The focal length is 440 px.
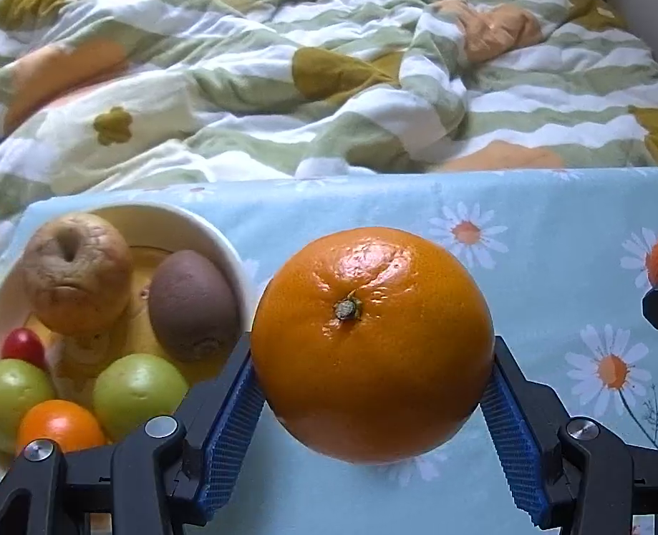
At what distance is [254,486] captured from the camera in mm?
207

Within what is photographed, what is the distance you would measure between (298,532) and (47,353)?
0.188 meters

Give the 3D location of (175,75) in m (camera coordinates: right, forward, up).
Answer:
(-0.252, 0.630, 0.299)

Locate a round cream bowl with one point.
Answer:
(220, 236)

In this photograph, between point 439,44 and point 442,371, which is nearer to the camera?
point 442,371

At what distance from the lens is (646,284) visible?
0.248 metres

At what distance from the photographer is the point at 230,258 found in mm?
238

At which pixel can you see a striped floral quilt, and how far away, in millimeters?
(306, 79), 627 millimeters

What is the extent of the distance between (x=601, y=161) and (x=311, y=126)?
1.344ft

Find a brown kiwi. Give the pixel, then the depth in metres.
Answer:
(195, 304), 0.218 metres

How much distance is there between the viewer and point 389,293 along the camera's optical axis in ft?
0.290

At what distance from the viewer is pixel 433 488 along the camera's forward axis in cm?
20.0

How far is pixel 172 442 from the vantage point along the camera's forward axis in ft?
0.253

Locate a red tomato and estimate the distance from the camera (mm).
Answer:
[23,347], 220 mm

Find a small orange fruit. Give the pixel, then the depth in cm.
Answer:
[60,427], 16.0 cm

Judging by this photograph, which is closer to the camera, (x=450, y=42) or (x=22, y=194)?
(x=22, y=194)

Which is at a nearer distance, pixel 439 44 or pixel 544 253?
pixel 544 253

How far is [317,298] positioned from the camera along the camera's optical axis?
0.091 m

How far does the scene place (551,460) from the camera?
6.9cm

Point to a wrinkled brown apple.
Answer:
(78,273)

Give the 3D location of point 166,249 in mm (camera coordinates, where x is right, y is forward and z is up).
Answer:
(-106, 273, 10)

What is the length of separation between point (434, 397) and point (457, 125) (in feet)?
1.892
